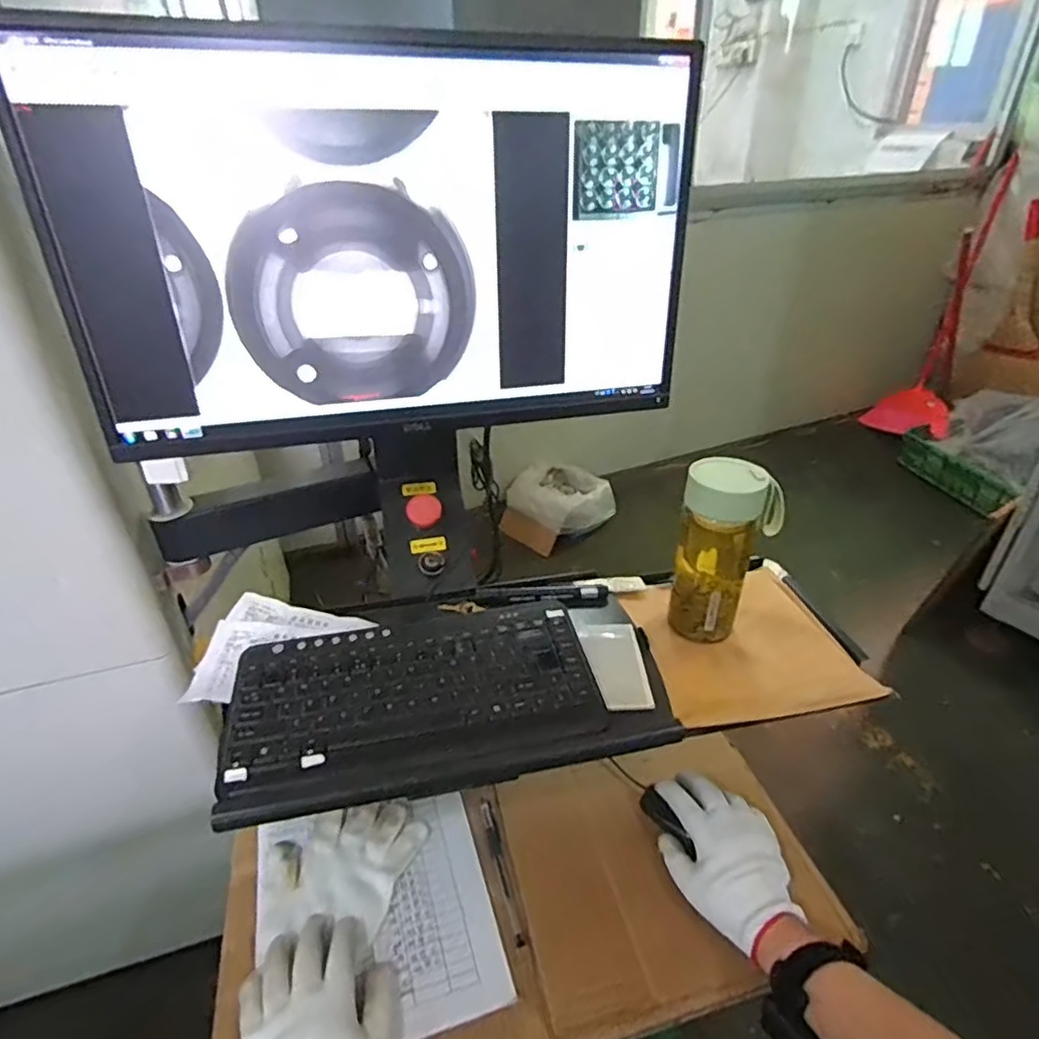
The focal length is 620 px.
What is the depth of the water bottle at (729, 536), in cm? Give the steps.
Edges: (738, 457), (712, 643)
Physical size parallel to the image plane ≈ 18.6 cm
Size in pixels = √((738 − 712)² + (643 − 457)²) = 188 px
Depth = focal length × physical size / size in pixels = 620 × 18.6 / 188 = 61.3 cm
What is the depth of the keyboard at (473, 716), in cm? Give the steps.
Edges: (219, 743), (652, 658)
Physical size parallel to the image plane ≈ 40.3 cm
Size in pixels = √((652 − 219)² + (743 − 658)²) = 441 px
Depth = focal length × physical size / size in pixels = 620 × 40.3 / 441 = 56.7 cm
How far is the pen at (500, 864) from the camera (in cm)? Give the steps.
Edges: (485, 796), (520, 949)
Physical size parallel to the image plane ≈ 15.7 cm
Size in pixels = √((520 − 485)² + (949 − 796)²) = 157 px
Depth = focal length × physical size / size in pixels = 620 × 15.7 / 157 = 62.0 cm
